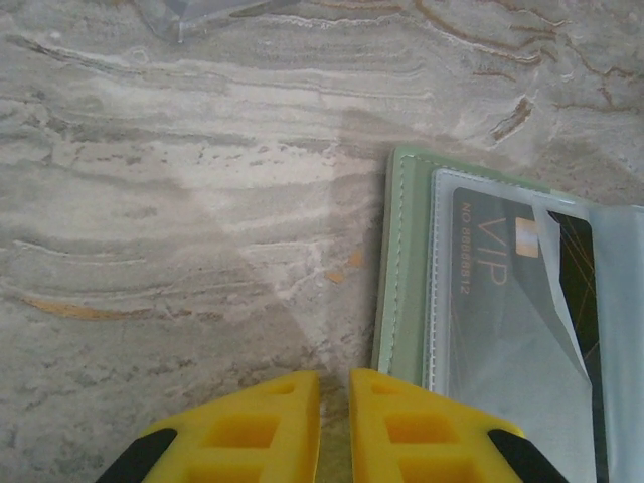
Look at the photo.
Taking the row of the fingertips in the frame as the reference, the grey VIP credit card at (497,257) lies above it.
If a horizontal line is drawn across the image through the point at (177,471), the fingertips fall above it.
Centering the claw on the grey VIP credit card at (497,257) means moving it 4.7 cm to the right and 1.9 cm up.
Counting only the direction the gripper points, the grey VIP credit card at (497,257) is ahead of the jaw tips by 3.1 cm.
